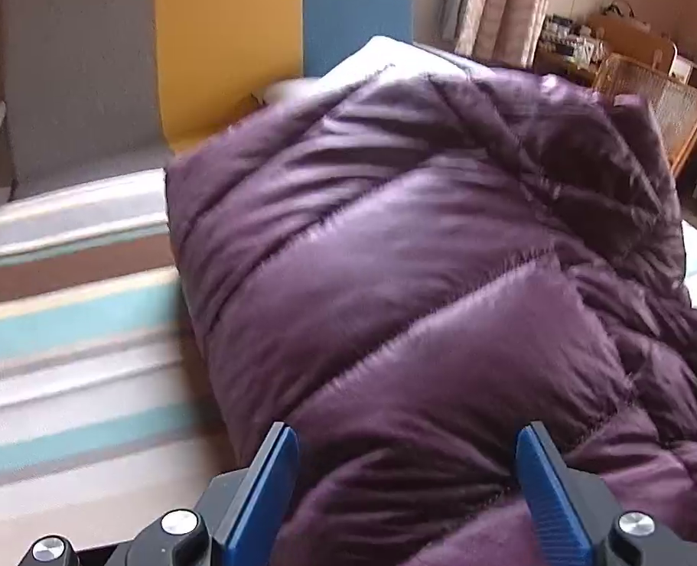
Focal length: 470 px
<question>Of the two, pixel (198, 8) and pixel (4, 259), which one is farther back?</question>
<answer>Pixel (198, 8)</answer>
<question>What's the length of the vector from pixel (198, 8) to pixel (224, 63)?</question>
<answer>15.9 centimetres</answer>
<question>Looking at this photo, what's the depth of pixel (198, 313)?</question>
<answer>20.9 centimetres</answer>
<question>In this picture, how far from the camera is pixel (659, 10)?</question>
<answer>193.5 centimetres</answer>
